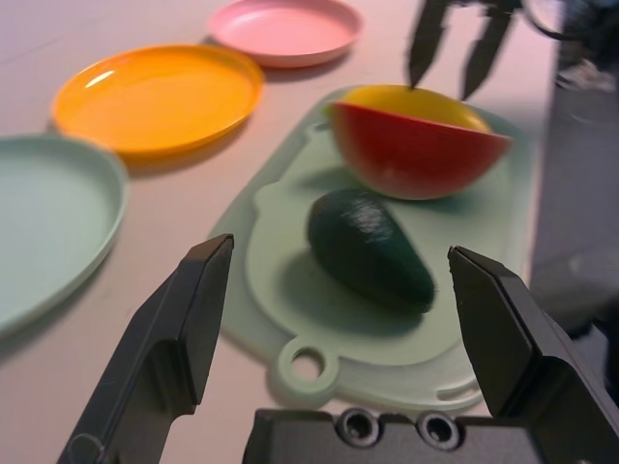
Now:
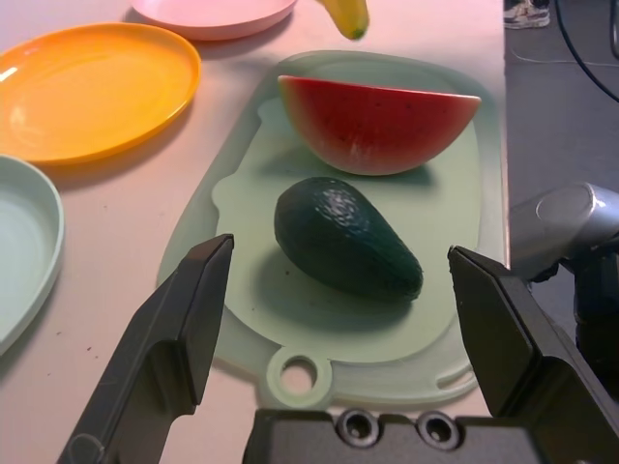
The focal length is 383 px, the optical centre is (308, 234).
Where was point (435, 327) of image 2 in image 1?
[443, 342]
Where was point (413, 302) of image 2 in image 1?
[424, 314]
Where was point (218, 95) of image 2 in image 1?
[273, 114]
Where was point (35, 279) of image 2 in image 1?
[93, 247]
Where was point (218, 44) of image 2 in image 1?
[279, 71]
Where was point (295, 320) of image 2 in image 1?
[312, 316]
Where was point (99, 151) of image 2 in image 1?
[163, 148]
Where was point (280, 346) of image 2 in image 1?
[294, 336]
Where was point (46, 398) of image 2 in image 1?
[86, 348]
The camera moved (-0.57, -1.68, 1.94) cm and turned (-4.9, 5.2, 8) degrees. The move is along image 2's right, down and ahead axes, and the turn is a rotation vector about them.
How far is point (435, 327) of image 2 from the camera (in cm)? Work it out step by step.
Same point in image 1: (443, 342)
Lens distortion: small
Corrected for the turn = (443, 342) rotated by (4.9, -5.2, -8) degrees = (414, 289)
Parallax in y = 289 - 327 = -38 px
Pixels from centre = 289 - 234 = 55 px
Depth = (focal length * move down - pixels from centre * move ahead) / parallax = (383 * (-1.68) - 55 * 1.94) / (-38) = (-643.44 - 106.7) / (-38) = -750.14 / (-38) = 19.7 cm
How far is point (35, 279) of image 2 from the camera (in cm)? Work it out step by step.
Same point in image 1: (93, 247)
Lens distortion: small
Corrected for the turn = (93, 247) rotated by (4.9, -5.2, -8) degrees = (47, 248)
Parallax in y = 248 - 279 = -31 px
Pixels from centre = 248 - 234 = 14 px
Depth = (focal length * move down - pixels from centre * move ahead) / parallax = (383 * (-1.68) - 14 * 1.94) / (-31) = (-643.44 - 27.16) / (-31) = -670.6 / (-31) = 21.6 cm
